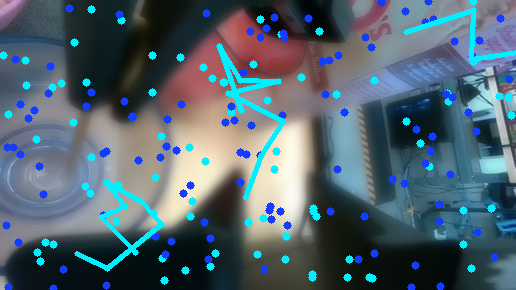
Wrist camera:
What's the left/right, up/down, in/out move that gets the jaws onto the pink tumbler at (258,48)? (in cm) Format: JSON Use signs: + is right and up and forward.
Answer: {"right_cm": -0.9, "up_cm": 5.3, "forward_cm": 13.7}
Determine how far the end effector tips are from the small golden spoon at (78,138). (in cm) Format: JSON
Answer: {"result_cm": 19.6}
